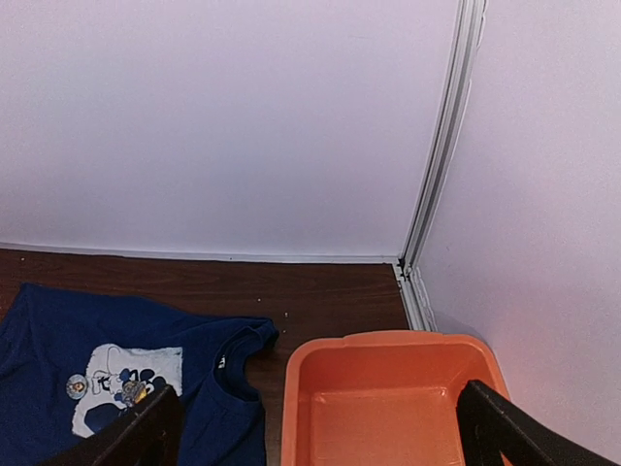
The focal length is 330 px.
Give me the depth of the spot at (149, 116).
About 0.497 m
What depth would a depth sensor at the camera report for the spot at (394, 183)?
About 0.602 m
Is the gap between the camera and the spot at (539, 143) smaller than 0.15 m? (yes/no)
No
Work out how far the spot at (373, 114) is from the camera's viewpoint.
About 0.519 m
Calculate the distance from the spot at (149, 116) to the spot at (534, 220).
About 0.599 m
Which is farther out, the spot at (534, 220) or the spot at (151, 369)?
The spot at (151, 369)
